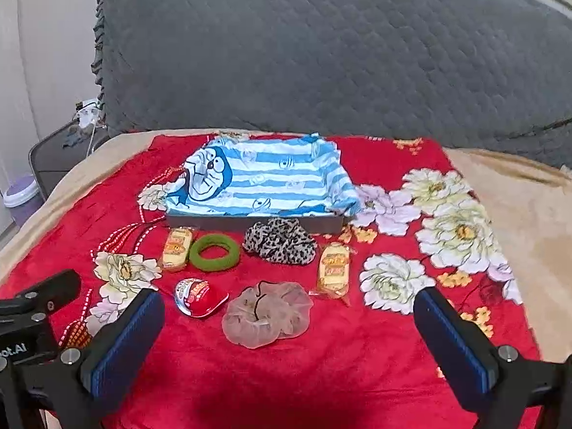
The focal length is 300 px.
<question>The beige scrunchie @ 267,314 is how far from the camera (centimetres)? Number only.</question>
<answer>31</answer>
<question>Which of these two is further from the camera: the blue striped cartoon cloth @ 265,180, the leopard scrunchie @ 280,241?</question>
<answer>blue striped cartoon cloth</answer>
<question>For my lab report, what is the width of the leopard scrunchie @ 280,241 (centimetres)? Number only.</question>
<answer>7</answer>
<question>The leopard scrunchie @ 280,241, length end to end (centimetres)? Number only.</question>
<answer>10</answer>
